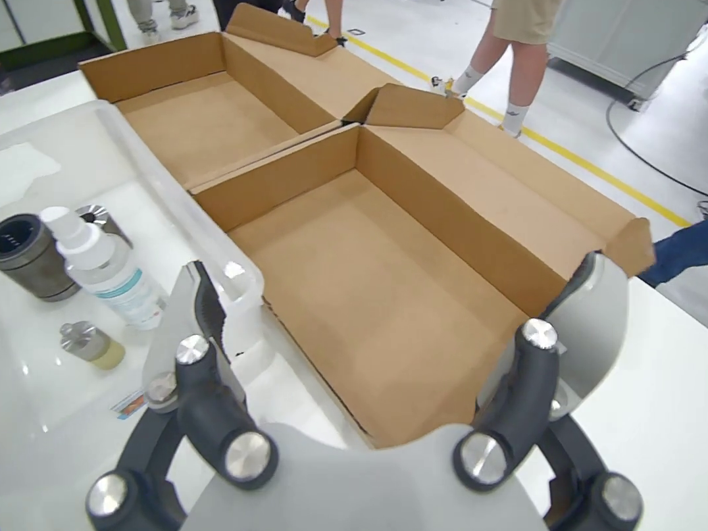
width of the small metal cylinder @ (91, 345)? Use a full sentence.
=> The width across the small metal cylinder @ (91, 345) works out to 2.6 centimetres.
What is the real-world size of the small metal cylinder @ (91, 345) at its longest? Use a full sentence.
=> A ruler laid along the small metal cylinder @ (91, 345) would read about 5.5 centimetres.
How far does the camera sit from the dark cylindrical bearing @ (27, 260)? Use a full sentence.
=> The camera depth at the dark cylindrical bearing @ (27, 260) is 24.3 centimetres.
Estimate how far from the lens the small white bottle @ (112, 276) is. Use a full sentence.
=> The small white bottle @ (112, 276) is at a depth of 21.9 centimetres.
